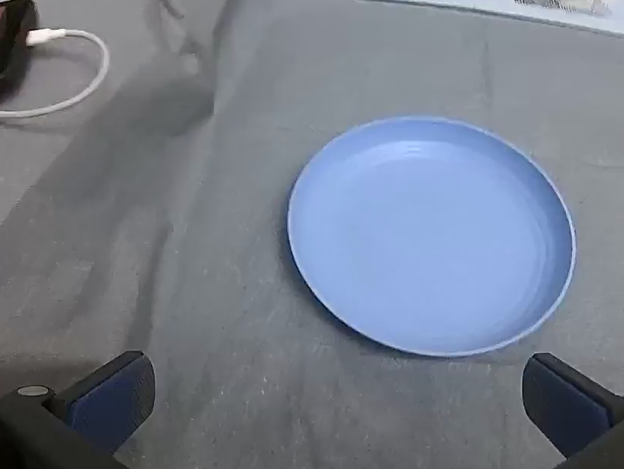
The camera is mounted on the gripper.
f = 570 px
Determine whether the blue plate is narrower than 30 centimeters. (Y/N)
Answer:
Y
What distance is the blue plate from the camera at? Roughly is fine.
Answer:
It's roughly 39 centimeters from the lens.
